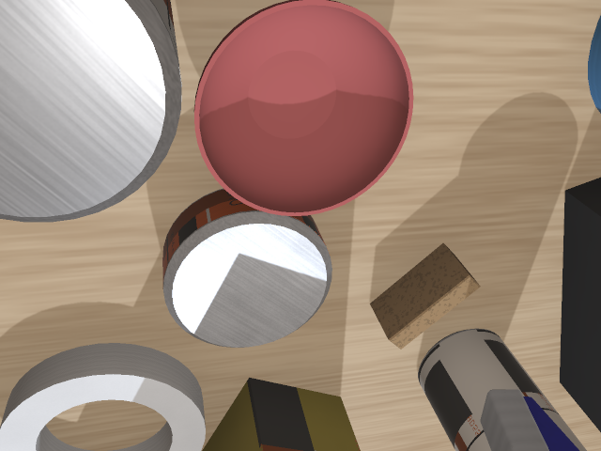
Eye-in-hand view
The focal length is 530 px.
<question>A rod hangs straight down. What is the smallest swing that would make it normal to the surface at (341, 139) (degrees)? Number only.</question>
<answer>35</answer>
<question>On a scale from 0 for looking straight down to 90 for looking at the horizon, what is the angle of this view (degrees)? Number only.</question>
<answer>35</answer>
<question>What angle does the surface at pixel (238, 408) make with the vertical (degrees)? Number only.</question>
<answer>0</answer>
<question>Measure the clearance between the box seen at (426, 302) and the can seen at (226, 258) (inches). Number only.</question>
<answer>2.0</answer>
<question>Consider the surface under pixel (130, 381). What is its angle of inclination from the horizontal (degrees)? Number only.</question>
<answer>0</answer>
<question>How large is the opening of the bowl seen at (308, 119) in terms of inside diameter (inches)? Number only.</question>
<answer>3.6</answer>
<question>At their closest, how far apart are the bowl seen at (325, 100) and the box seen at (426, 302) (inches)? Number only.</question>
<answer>3.5</answer>
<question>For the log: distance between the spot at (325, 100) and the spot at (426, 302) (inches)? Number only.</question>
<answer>5.1</answer>
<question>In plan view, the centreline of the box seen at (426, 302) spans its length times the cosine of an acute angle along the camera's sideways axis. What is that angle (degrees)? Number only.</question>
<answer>42</answer>
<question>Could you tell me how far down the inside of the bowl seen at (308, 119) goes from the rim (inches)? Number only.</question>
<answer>1.2</answer>
